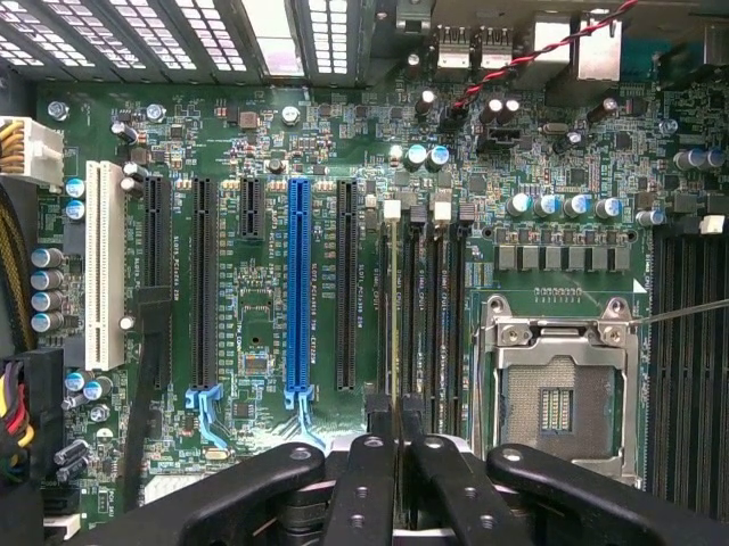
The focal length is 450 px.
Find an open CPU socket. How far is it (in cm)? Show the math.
Pixel: (557, 404)
Endpoints: (496, 388), (637, 391)
Span in the image = sqrt((637 - 496)^2 + (391 - 388)^2) = 141 px
Actual span ≈ 6.6 cm
Distance = focal length * actual span / span in the image = 450 * 6.6 / 141 = 21.1 cm
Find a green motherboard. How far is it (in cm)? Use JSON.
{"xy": [263, 170], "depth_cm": 19.9}
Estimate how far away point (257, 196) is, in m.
0.192
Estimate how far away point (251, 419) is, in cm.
20.1
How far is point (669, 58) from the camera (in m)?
0.198
